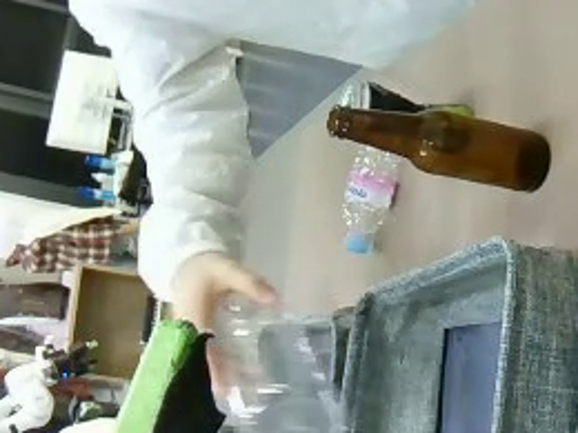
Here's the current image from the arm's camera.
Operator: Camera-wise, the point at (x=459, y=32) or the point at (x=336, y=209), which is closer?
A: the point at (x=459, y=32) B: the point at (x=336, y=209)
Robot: A: the point at (x=459, y=32)
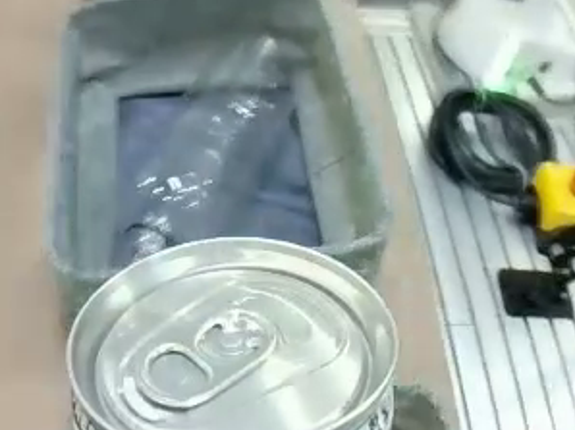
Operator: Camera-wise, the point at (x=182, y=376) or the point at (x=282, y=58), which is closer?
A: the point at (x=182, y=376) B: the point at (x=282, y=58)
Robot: A: the point at (x=182, y=376)
